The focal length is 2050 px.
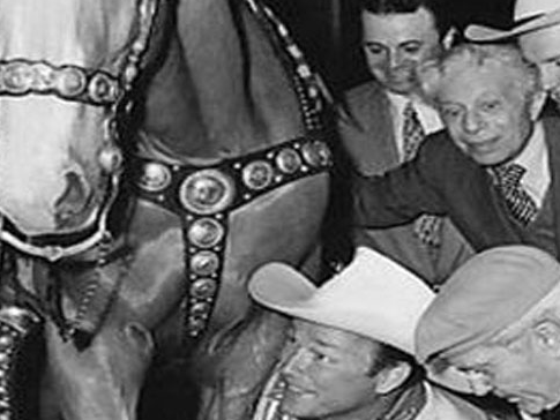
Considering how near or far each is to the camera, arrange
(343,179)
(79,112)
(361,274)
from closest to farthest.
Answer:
(79,112)
(361,274)
(343,179)

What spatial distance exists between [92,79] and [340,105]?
1.61m

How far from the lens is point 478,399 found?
10.3 feet

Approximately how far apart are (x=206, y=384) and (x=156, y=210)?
372mm

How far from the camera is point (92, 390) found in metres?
2.87

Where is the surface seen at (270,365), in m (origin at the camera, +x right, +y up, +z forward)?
(-0.01, -0.23, 2.99)

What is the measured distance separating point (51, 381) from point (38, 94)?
0.78 metres

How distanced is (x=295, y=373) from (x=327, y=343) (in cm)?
6

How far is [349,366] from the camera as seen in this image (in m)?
2.82

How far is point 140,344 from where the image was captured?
2886mm

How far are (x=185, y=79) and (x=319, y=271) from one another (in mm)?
420

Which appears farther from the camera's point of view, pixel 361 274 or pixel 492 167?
pixel 492 167

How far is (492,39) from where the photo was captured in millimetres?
3369

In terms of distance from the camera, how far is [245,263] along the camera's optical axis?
286 centimetres

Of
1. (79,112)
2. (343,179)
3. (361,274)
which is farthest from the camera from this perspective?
(343,179)

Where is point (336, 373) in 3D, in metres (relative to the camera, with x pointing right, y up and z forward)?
(0.08, -0.22, 2.82)

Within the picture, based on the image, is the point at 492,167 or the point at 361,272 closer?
the point at 361,272

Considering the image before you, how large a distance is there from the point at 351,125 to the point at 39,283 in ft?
3.63

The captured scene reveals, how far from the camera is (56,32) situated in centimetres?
237

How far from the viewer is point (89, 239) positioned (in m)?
2.50

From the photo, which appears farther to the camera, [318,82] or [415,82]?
[415,82]

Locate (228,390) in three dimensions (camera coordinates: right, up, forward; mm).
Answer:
(-76, -266, 3014)

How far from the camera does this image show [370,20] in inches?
151
